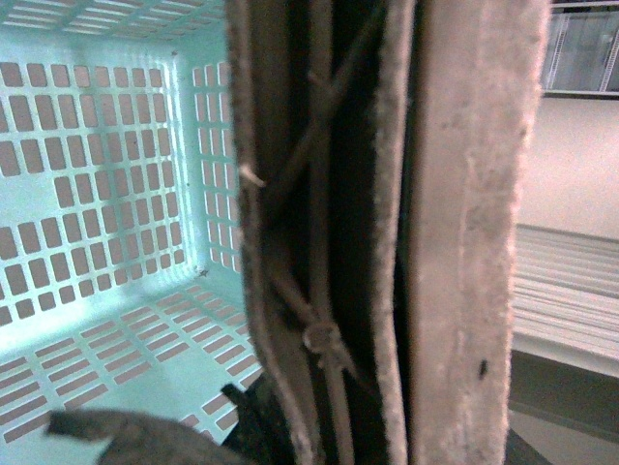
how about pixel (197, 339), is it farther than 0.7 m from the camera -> no
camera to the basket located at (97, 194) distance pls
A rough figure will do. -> 0.29 m
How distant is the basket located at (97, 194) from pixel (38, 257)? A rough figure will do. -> 0.06 m
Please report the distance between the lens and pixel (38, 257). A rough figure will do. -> 0.28 m
